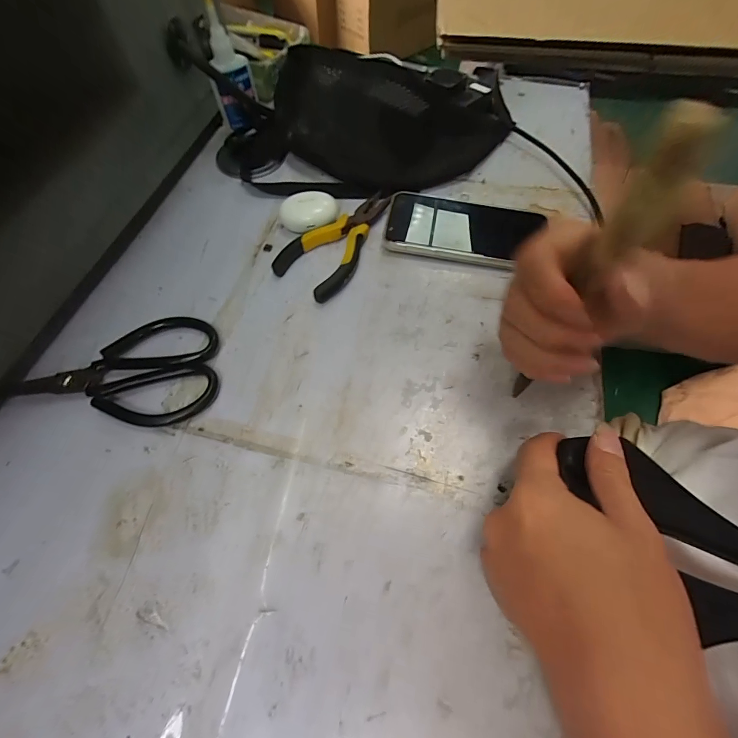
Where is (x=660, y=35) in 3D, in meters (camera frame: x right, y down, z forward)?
(0.591, -0.677, 0.733)

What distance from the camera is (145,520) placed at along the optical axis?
0.254 metres

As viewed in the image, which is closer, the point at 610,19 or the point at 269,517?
the point at 269,517

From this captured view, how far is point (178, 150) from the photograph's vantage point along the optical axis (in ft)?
1.307

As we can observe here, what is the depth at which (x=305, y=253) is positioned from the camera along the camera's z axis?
14.42 inches

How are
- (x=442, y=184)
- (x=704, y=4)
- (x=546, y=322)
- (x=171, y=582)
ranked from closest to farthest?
(x=546, y=322), (x=171, y=582), (x=442, y=184), (x=704, y=4)

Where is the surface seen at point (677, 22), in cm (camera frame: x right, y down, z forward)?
(60.1, -67.5, 70.4)

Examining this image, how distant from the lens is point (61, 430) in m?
0.284

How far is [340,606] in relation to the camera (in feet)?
0.751

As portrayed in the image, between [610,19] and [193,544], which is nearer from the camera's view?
[193,544]

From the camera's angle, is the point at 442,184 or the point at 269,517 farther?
the point at 442,184

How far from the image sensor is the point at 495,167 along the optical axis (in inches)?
16.81

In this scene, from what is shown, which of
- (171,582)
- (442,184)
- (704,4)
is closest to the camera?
(171,582)

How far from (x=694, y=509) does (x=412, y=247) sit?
1.002ft

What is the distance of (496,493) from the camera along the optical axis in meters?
0.260

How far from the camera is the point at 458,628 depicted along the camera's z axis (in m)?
0.225

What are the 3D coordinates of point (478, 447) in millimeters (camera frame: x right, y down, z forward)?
(83, 60, 275)

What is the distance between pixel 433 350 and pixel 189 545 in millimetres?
236

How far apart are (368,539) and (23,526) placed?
24.2 cm

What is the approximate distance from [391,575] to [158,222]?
411 mm

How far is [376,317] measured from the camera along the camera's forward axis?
0.332m

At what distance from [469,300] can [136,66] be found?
37.8 centimetres

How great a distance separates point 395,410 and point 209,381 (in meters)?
0.156
